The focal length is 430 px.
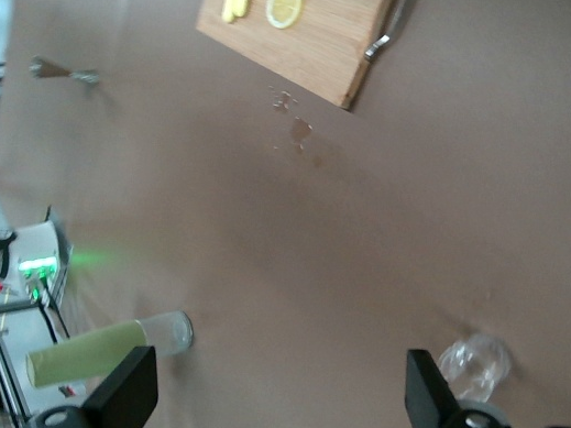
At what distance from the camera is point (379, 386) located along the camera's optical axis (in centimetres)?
48.3

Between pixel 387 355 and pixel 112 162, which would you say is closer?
pixel 387 355

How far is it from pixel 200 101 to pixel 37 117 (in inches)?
32.37

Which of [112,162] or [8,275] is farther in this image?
[8,275]

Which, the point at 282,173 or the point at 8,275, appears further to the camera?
the point at 8,275

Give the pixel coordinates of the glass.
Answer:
(478, 364)

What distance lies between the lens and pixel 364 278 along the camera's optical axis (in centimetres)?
49.3

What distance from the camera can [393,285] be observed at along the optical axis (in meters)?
0.467

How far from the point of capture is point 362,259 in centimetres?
49.4

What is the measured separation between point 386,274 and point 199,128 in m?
0.410

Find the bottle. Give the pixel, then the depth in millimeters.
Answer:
[107,351], 643 millimeters

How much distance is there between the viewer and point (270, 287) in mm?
605

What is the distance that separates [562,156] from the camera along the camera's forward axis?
34.6cm

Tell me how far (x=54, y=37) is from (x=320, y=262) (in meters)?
1.073

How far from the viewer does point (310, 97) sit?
542 mm

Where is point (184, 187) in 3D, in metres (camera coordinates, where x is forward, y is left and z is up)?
(0.750, 0.174, 0.046)

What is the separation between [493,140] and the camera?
0.386 metres

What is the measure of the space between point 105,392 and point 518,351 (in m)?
0.373

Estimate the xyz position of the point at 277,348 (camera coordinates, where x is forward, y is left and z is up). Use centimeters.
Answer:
(59.8, 1.0, -18.6)
